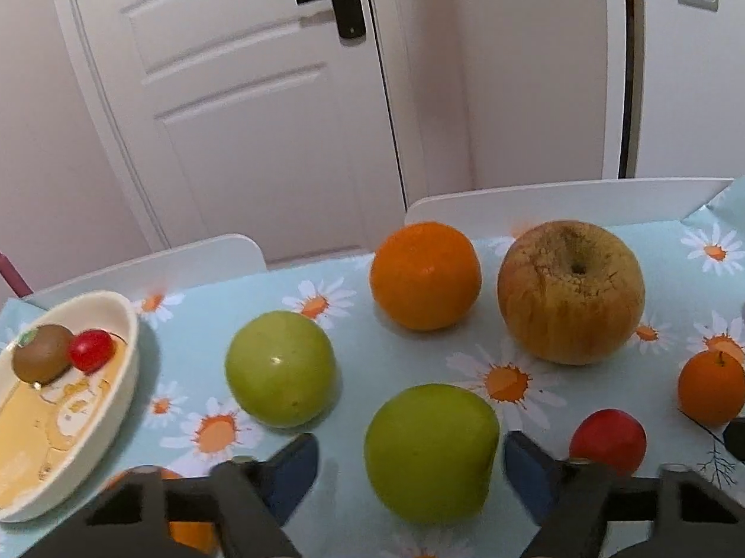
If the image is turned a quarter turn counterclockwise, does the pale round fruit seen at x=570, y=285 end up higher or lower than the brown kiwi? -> Higher
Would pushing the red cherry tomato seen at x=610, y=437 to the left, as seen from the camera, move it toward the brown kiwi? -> Yes
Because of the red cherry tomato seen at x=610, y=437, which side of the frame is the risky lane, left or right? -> Right
